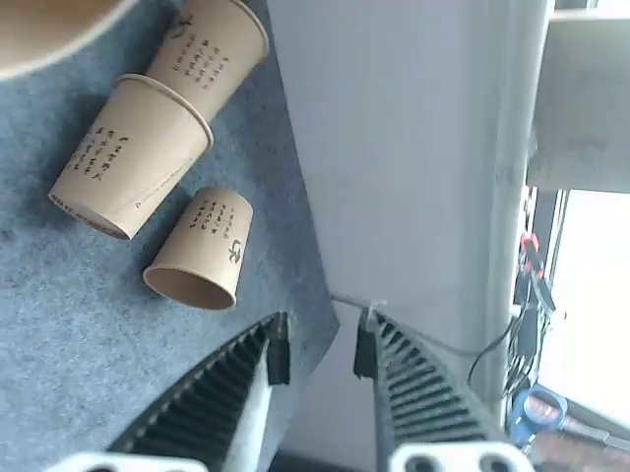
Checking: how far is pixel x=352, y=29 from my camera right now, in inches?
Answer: 17.3 in
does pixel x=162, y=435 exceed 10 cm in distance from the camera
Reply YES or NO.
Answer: NO
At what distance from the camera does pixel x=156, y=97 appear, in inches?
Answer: 11.4 in
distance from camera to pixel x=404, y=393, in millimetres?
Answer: 92 mm
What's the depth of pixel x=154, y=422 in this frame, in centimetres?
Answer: 8.4 cm
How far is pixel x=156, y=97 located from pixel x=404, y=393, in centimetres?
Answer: 26.1 cm
